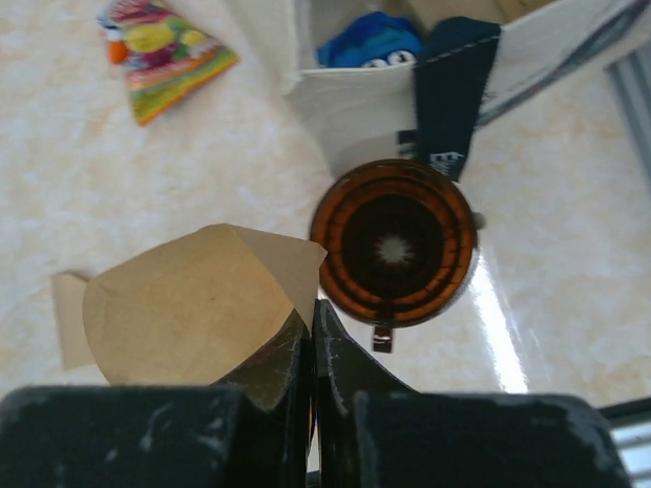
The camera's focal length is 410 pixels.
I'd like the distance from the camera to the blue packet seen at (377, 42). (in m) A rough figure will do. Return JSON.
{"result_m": 0.34}
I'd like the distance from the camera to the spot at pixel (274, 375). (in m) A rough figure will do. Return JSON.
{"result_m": 0.08}
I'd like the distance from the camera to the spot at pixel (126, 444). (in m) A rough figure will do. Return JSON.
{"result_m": 0.03}
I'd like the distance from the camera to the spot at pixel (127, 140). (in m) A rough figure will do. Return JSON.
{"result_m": 0.49}
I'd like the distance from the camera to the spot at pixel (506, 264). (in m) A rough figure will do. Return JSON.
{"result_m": 0.41}
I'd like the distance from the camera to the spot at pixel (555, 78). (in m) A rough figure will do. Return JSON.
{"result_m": 0.33}
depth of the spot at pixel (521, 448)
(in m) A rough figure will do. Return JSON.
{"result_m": 0.03}
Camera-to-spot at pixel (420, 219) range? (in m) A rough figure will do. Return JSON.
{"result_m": 0.29}
